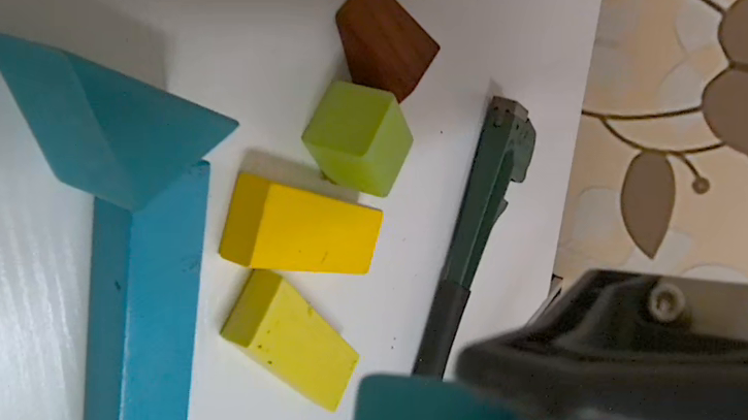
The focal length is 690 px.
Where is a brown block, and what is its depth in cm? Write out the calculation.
Pixel: (385, 36)
Edge pixels: (340, 6), (418, 84)
Apparent span = sqrt((418 - 340)**2 + (84 - 6)**2) = 110 px
Actual span ~ 4.2 cm
Depth = focal length * actual span / apparent span = 690 * 4.2 / 110 = 26.3 cm
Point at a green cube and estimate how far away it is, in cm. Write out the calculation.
Pixel: (360, 136)
Edge pixels: (312, 117), (406, 157)
Apparent span = sqrt((406 - 312)**2 + (157 - 117)**2) = 102 px
Actual span ~ 4.0 cm
Depth = focal length * actual span / apparent span = 690 * 4.0 / 102 = 27.1 cm
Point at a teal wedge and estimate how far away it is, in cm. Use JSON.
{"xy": [110, 117], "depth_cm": 15.8}
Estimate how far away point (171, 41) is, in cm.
20.4
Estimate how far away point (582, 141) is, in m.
0.762
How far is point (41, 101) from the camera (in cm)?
16.1
